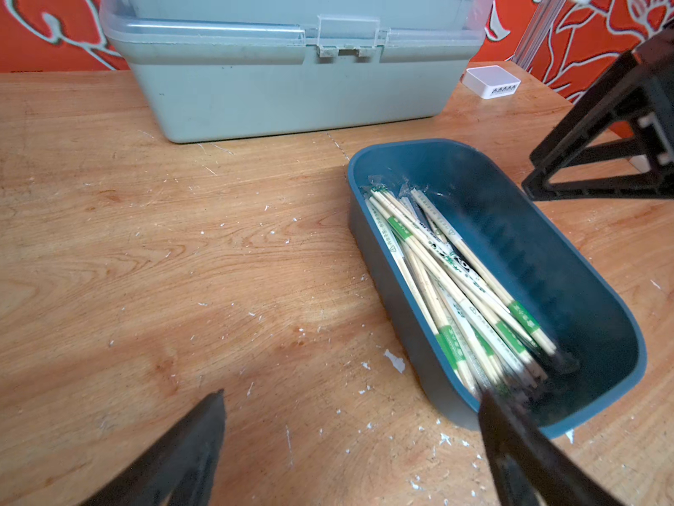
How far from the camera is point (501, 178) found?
27.9 centimetres

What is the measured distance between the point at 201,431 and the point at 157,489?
0.018m

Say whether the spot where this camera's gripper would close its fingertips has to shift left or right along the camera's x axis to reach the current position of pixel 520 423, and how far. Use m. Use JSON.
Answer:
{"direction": "right", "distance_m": 0.045}

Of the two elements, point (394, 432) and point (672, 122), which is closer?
point (672, 122)

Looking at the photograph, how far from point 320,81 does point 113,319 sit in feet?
0.948

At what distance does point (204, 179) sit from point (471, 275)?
287 millimetres

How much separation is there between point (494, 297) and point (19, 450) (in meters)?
0.340

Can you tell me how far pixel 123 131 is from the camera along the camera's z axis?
0.332 meters

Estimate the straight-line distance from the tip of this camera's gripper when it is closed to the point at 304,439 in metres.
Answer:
0.116

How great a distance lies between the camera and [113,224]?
0.861 feet

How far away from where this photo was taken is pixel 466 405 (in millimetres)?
155

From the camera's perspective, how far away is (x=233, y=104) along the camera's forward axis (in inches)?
12.06

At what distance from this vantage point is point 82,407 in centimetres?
18.6

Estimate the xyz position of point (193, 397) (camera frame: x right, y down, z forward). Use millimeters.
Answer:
(-95, 90, 195)

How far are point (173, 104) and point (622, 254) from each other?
52.5 cm

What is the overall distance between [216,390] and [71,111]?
364mm

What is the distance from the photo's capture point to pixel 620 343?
199 mm

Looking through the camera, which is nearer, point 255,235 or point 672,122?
point 672,122

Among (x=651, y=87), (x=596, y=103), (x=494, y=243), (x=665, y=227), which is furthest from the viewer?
(x=665, y=227)

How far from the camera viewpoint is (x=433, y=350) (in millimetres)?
168

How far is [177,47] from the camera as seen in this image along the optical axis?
0.805 feet

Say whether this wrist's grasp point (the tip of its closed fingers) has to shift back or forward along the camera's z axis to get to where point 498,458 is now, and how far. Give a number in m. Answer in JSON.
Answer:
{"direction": "back", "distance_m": 0.020}

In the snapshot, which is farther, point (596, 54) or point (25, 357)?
point (596, 54)

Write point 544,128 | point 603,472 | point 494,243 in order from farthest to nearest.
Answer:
point 544,128
point 494,243
point 603,472

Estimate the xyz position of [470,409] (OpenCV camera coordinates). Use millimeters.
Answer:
(74, 81, 155)

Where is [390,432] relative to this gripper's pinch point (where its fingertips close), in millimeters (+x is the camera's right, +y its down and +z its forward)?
(33, 67, 100)

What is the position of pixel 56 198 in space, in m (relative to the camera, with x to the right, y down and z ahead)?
(-0.257, -0.047, 0.270)
